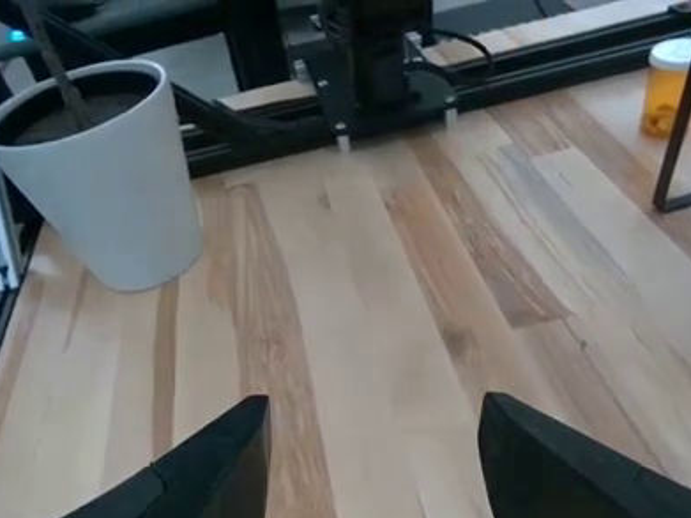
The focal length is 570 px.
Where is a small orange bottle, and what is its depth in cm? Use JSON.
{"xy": [672, 53], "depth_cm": 43.8}
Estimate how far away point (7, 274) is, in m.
0.501
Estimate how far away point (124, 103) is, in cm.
43.3
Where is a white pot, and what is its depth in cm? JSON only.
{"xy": [101, 179], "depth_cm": 38.4}
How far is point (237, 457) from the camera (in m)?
0.078
